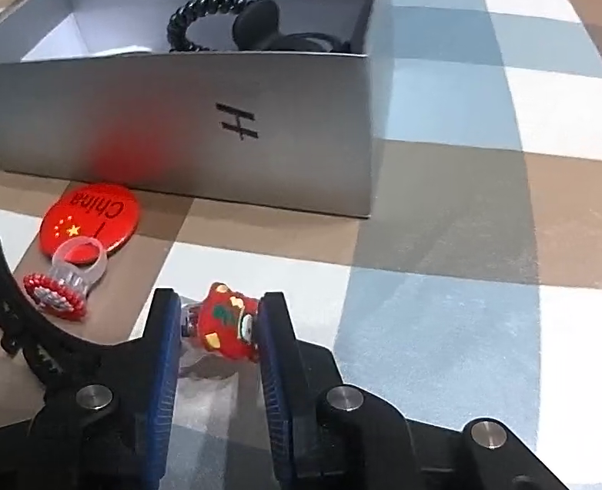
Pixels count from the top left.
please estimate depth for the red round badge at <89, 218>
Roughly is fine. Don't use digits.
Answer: seventeen centimetres
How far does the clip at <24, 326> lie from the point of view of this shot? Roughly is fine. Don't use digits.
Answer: fourteen centimetres
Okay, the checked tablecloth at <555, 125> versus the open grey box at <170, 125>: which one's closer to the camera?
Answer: the open grey box
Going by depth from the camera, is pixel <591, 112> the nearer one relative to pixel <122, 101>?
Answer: no
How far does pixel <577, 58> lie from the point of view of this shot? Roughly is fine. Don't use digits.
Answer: twenty-one centimetres
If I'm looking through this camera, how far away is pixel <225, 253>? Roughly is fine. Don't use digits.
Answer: sixteen centimetres
